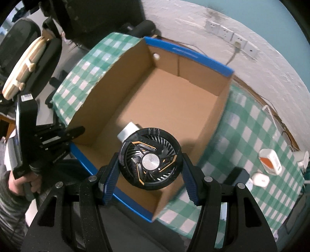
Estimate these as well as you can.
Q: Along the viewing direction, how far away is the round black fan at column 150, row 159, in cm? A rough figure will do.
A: 10
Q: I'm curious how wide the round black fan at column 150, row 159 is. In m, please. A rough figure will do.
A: 0.06
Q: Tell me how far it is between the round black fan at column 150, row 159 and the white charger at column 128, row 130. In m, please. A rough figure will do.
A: 0.18
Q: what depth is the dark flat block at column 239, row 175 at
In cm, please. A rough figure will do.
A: 19
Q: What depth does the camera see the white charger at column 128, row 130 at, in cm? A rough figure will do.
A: 27
